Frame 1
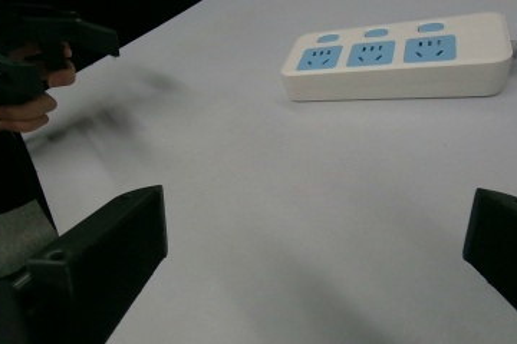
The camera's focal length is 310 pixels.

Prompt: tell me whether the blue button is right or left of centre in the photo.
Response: Right

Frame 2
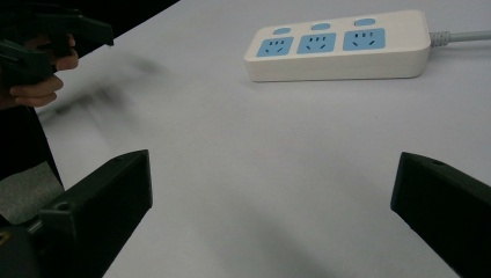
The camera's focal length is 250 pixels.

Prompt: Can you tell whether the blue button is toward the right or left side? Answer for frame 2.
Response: Right

